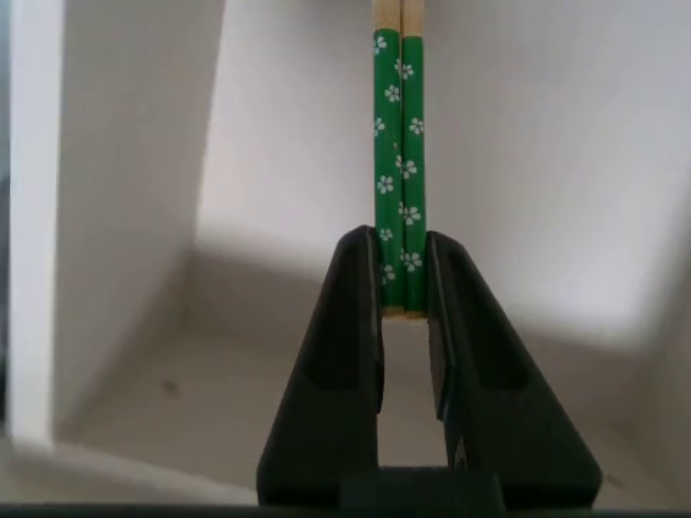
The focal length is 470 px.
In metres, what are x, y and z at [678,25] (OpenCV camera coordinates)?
(0.176, -0.123, 0.237)

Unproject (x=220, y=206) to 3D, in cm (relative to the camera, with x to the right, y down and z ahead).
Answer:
(-8.1, -3.4, 31.1)

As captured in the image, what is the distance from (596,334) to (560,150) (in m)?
0.12

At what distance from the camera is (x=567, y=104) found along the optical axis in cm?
25.5

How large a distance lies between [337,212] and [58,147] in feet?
0.55

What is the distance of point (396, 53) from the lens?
12.8cm

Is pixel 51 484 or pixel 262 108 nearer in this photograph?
pixel 51 484

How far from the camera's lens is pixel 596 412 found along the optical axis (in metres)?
0.31

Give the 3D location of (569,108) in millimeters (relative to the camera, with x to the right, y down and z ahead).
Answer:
(125, -84, 255)

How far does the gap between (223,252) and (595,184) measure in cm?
23.7

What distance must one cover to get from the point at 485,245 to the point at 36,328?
232mm

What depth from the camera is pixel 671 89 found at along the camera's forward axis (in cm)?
24.6

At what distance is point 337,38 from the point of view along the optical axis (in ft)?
0.84

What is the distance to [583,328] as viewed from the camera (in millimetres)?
299

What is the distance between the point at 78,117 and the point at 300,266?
6.85 inches

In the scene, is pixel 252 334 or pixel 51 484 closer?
pixel 51 484

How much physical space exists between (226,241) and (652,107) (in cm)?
26.8

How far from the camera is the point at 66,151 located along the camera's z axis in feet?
0.52

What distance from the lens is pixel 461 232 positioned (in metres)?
0.28

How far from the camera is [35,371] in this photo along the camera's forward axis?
0.20m

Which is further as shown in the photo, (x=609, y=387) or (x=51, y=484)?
(x=609, y=387)
